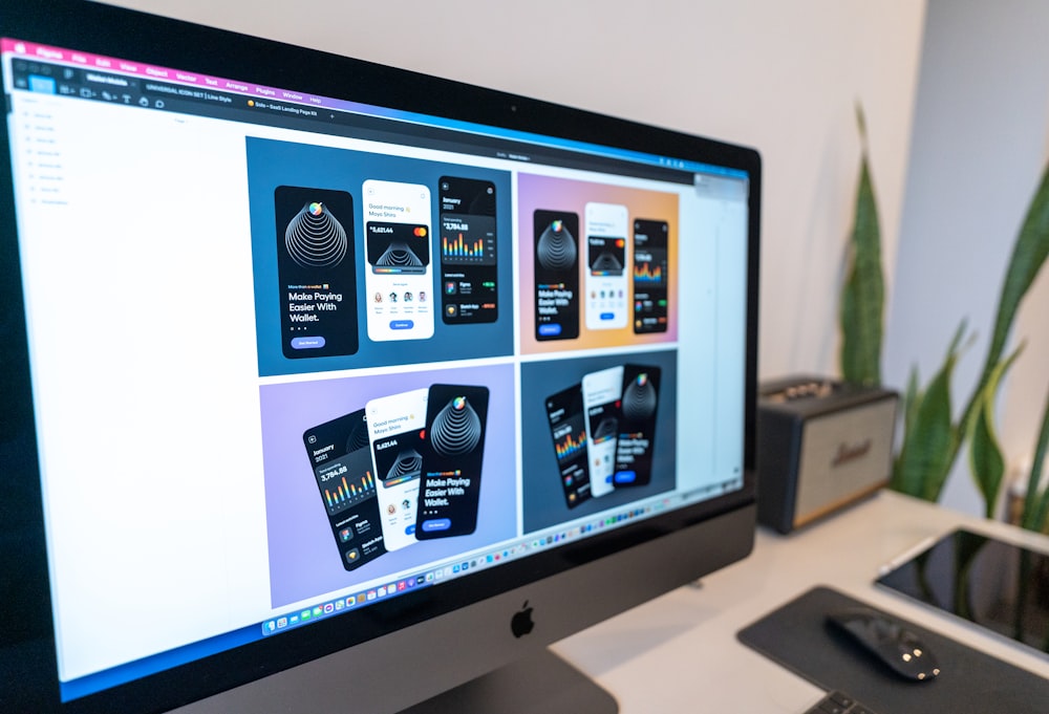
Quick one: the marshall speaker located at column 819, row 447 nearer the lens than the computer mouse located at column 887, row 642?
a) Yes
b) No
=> b)
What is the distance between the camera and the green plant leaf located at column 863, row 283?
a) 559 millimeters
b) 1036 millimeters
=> b)
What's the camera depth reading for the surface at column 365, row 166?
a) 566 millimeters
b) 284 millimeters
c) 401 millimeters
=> c)
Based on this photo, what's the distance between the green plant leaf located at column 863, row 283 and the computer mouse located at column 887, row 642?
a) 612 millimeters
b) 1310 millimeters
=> a)
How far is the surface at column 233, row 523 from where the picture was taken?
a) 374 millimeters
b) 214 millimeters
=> a)
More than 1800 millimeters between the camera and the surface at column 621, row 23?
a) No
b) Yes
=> a)
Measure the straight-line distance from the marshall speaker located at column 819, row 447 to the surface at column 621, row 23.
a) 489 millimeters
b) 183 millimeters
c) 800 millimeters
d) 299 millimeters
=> a)
